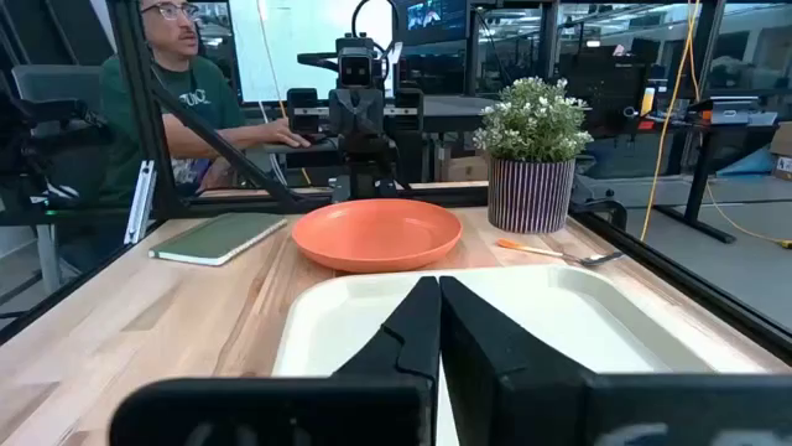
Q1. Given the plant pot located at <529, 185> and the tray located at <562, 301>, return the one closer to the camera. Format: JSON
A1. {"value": "tray"}

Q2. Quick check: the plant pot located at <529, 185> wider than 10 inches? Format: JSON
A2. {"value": false}

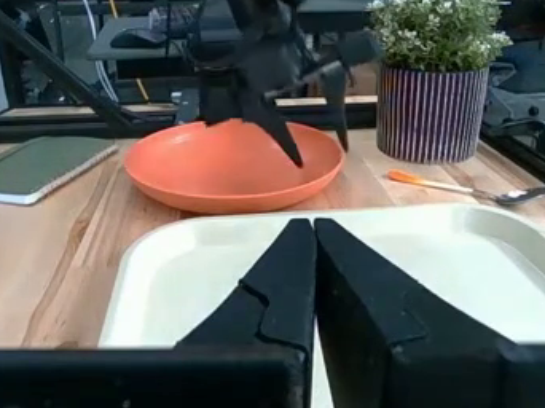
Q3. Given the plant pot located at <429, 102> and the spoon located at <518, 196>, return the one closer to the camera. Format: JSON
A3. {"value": "spoon"}

